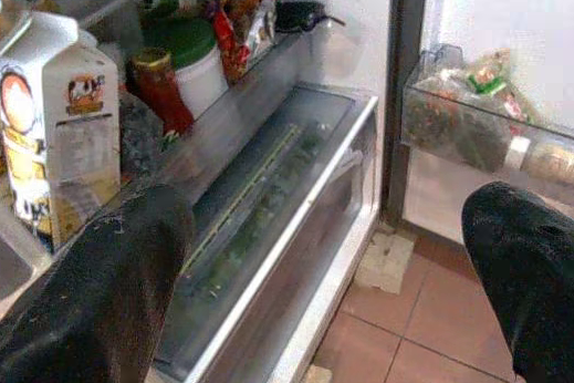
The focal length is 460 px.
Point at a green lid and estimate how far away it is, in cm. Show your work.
Location: (188, 39)
Opposite edges: (148, 46), (214, 40)
Apparent span = √((214 − 148)² + (46 − 40)²) = 66 px
Physical span ≈ 7.4 cm
Depth = focal length × physical span ÷ apparent span = 460 × 7.4 ÷ 66 = 51.6 cm
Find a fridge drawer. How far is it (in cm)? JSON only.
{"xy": [251, 214], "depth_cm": 57.7}
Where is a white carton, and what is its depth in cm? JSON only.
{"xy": [58, 83], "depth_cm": 34.6}
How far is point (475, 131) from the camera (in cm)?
51.3
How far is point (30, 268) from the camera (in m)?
0.21
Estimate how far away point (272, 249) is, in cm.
53.7
